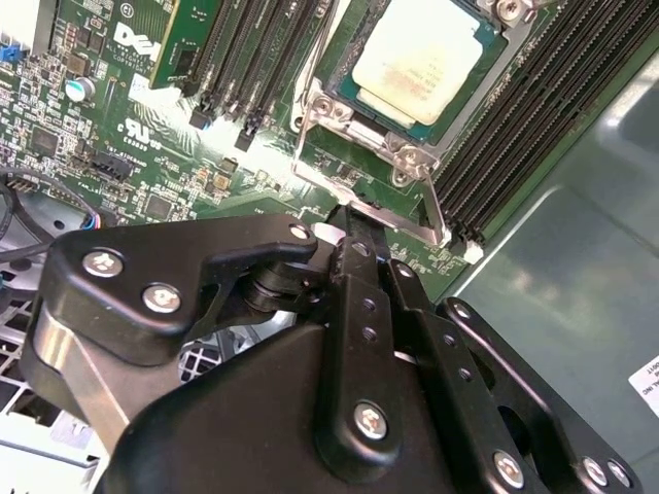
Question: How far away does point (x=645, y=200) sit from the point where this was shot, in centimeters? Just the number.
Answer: 15.1

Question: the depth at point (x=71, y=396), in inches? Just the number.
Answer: 2.9

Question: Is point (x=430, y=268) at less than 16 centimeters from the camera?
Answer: no

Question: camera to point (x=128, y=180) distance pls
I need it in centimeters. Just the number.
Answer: 20.1

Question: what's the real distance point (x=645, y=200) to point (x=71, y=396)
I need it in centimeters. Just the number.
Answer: 18.9

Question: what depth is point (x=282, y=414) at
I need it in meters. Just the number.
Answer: 0.063

